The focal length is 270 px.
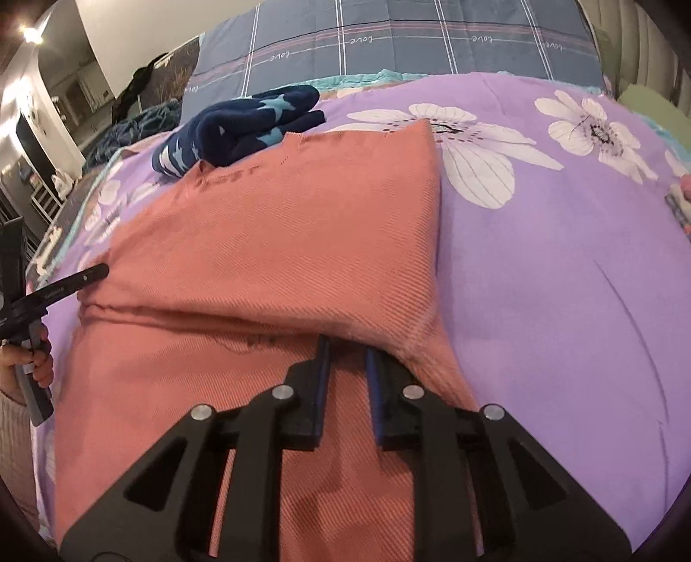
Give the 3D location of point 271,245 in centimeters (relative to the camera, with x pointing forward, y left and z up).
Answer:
(16.3, 4.7, 1.8)

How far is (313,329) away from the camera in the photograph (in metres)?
0.121

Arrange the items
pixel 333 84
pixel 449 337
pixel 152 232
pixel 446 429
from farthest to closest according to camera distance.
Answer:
pixel 333 84 > pixel 152 232 > pixel 449 337 > pixel 446 429

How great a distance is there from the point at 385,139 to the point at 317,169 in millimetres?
63

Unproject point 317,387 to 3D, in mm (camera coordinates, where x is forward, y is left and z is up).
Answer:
(85, 10, -39)

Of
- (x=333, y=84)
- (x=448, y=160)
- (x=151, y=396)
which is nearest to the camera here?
(x=151, y=396)

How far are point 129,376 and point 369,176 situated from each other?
0.745ft

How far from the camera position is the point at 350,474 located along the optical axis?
84mm

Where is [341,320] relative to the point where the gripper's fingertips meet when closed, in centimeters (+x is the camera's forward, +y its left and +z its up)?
(-1.5, 0.3, 1.7)

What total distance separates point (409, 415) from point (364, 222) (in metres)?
0.108

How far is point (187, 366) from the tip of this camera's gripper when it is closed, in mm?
98

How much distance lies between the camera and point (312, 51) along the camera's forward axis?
1.888 feet

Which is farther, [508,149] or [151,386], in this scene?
[508,149]

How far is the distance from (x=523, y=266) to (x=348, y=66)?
0.740 m

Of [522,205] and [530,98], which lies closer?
[522,205]

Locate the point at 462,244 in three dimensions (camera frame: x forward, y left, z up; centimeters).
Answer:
(12.6, -5.9, 1.5)

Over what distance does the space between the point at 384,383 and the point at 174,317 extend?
0.149m

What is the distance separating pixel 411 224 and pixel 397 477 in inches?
4.76

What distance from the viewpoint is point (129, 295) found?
7.04 inches

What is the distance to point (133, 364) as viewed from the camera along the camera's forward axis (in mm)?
139

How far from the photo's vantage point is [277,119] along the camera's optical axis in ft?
1.014

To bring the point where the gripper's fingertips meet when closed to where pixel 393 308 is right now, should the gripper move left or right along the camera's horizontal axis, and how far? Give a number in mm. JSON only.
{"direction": "right", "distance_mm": 19}

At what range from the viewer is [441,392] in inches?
3.42

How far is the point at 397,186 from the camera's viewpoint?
15.9 centimetres

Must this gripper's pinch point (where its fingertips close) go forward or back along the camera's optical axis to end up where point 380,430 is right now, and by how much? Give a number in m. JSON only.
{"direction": "back", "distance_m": 0.059}

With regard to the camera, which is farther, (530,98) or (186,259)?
(530,98)

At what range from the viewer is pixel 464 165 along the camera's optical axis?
0.536 ft
